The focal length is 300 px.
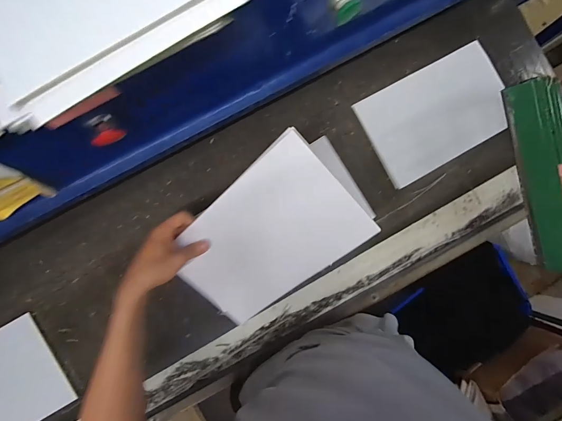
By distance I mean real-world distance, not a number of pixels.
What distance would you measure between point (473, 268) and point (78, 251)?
148.1 cm

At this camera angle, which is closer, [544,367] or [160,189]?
[160,189]

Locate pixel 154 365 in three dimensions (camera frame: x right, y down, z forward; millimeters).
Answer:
(-249, 305, 587)

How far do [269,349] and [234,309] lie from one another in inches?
6.58

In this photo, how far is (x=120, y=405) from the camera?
375mm

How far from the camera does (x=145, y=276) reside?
0.41 m

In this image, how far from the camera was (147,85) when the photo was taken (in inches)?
14.09

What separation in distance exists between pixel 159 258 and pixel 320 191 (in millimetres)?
250

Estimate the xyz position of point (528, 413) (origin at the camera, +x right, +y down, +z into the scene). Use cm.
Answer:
(96.1, 79.1, 115.9)

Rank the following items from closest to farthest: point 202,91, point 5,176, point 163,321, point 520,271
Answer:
1. point 5,176
2. point 202,91
3. point 163,321
4. point 520,271

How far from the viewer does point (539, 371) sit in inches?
46.49

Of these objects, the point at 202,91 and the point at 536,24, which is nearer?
the point at 202,91

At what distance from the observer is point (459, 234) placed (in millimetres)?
641

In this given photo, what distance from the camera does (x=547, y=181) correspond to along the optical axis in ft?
0.99

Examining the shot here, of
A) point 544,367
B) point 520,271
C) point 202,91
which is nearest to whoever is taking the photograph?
point 202,91

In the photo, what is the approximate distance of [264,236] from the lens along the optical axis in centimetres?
47.7

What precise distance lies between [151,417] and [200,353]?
0.498ft

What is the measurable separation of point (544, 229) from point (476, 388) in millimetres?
1190

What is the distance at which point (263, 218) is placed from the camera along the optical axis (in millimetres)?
467

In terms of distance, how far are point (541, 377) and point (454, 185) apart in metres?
1.11

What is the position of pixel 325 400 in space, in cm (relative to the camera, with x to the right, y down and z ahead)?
(4.5, 19.4, 30.4)

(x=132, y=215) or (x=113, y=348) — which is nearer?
(x=113, y=348)

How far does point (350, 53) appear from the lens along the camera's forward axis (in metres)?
0.50
